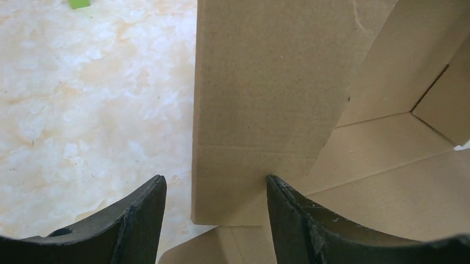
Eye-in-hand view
> Is the box @ (390, 175) within reach for the gripper fingertips if they can only go 300 millimeters in a straight line? Yes or no?
Yes.
> Is 80 millimeters of forward travel too little to carry the fingertips to the point where they line up with the plain brown cardboard @ (444, 109)? Yes or no?
Yes.
> Please say which way the plain brown cardboard @ (444, 109) must be moved horizontally for it to be centred in this photo.
Left.
> For moving the plain brown cardboard @ (444, 109) to the box @ (390, 175), state the direction in the image: up or down.
Down.
